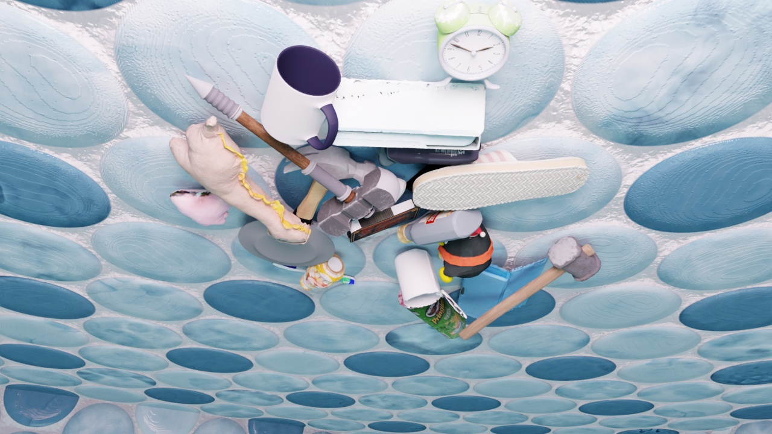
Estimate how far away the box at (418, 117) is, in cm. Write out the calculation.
Edges: (335, 111), (485, 115)
Real span ≈ 19.6 cm
Span in pixels = sqrt((485 - 335)^2 + (115 - 111)^2) = 150 px
Focal length ≈ 550 px
Depth = focal length * real span / span in pixels = 550 * 19.6 / 150 = 71.9 cm
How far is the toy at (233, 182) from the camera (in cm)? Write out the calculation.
Edges: (190, 125), (291, 243)
Real span ≈ 23.6 cm
Span in pixels = sqrt((291 - 190)^2 + (243 - 125)^2) = 155 px
Depth = focal length * real span / span in pixels = 550 * 23.6 / 155 = 83.7 cm
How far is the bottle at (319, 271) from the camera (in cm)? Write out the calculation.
Edges: (300, 285), (344, 264)
Real span ≈ 9.8 cm
Span in pixels = sqrt((344 - 300)^2 + (285 - 264)^2) = 49 px
Depth = focal length * real span / span in pixels = 550 * 9.8 / 49 = 110.0 cm
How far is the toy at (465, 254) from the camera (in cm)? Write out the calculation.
Edges: (439, 270), (493, 243)
Real span ≈ 10.6 cm
Span in pixels = sqrt((493 - 439)^2 + (270 - 243)^2) = 60 px
Depth = focal length * real span / span in pixels = 550 * 10.6 / 60 = 97.2 cm
